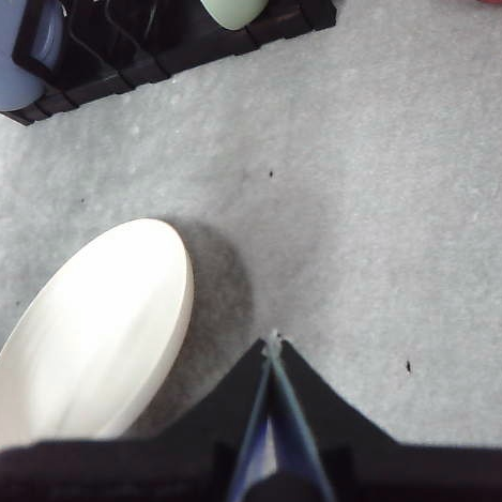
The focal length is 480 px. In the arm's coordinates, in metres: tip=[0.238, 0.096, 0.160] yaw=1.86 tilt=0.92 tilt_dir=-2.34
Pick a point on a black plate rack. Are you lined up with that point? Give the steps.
Black plate rack: at (186, 40)
Going straight down, the gripper lands at: (428, 401)
Gap right in the picture ≈ -0.160 m
Gap up in the picture ≈ 0.298 m
Picture right, in the arm's axes = (cos(yaw), sin(yaw)) = (cos(1.86), sin(1.86)) = (-0.285, 0.958)
Picture up, in the arm's axes = (-sin(yaw), cos(yaw)) = (-0.958, -0.285)
Move = gap right × picture right + gap up × picture up = -0.160 × (-0.285, 0.958) + 0.298 × (-0.958, -0.285) = (-0.240, -0.238) m
New position = tip + move = (0.238, 0.096) + (-0.240, -0.238) = (-0.002, -0.142) m
Length of the move = √((-0.240)² + (-0.238)²) = 0.338 m
Lined up (within 0.02 m)? 0.338 ≥ 0.02, so no
